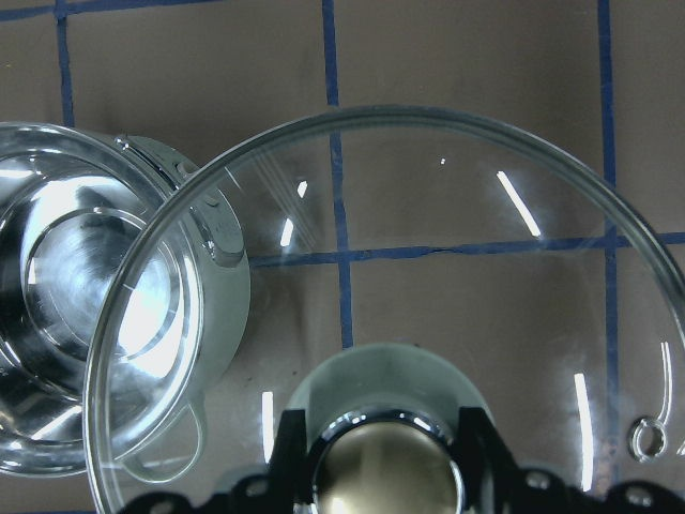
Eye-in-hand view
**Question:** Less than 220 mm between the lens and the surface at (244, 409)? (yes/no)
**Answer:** no

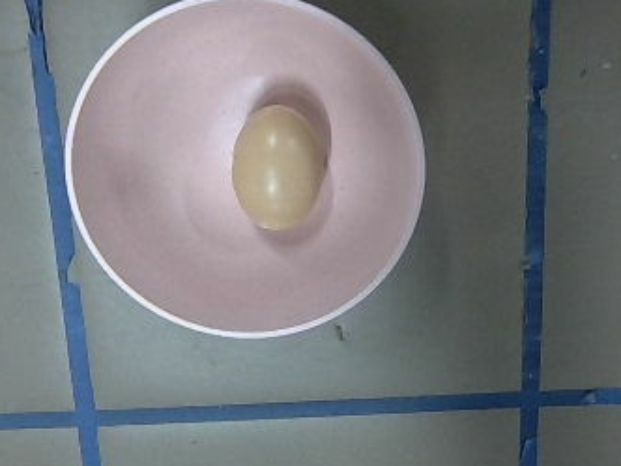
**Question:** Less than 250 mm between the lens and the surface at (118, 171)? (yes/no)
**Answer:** no

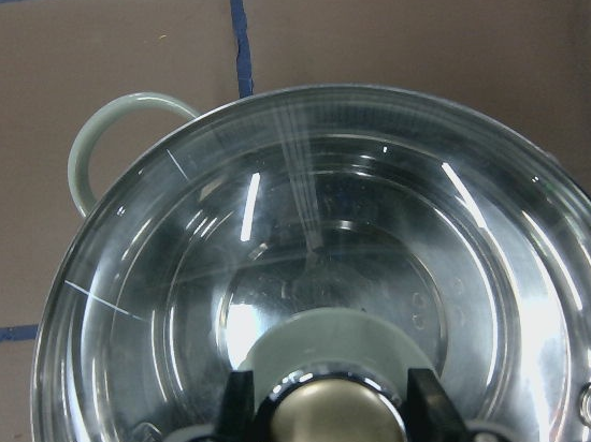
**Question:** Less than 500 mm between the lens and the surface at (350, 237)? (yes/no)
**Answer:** yes

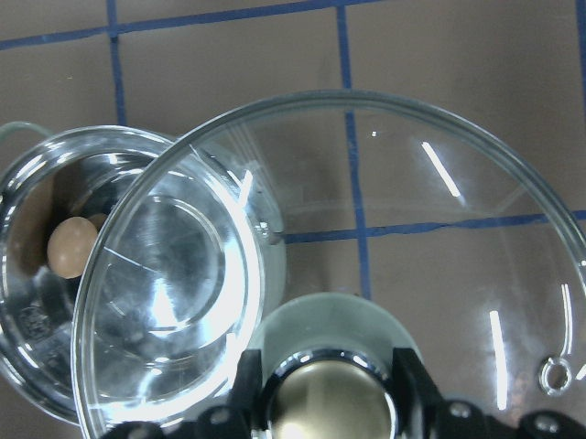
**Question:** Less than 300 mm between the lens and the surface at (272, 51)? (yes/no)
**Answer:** no

